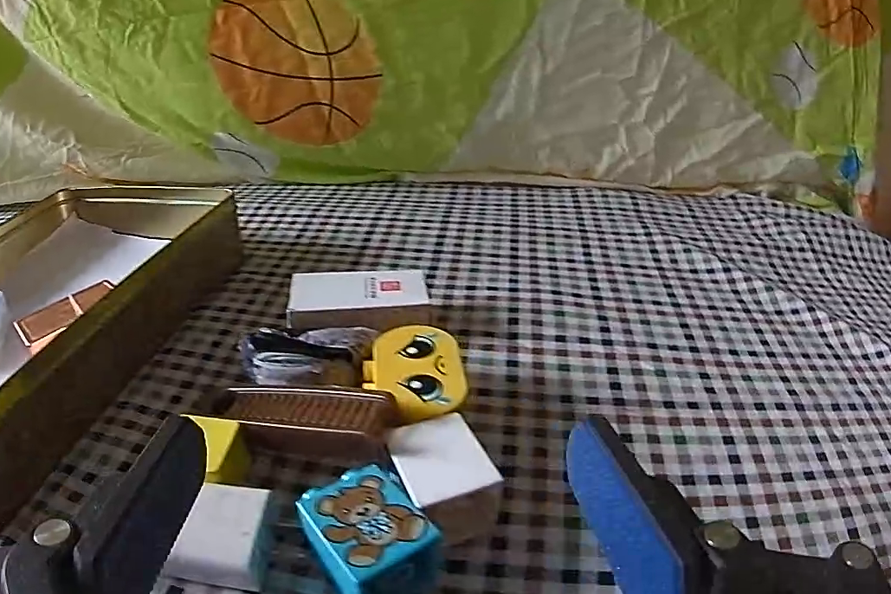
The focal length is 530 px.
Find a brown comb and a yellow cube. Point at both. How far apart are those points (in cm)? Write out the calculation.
Brown comb: pixel (318, 422), depth: about 19.5 cm
Yellow cube: pixel (227, 458), depth: about 19.1 cm
Difference in the image plane: about 3.8 cm
Depth difference = 19.5 - 19.1 = 0.4 cm
Distance = sqrt(difference in the image plane^2 + depth difference^2) = sqrt(3.8^2 + 0.4^2) = 3.8 cm
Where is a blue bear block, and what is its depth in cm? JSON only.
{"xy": [380, 552], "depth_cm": 14.4}
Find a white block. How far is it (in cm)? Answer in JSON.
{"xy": [227, 532], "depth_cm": 16.1}
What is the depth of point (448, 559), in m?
0.17
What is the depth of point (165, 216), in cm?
40.5
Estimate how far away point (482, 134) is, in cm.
45.2
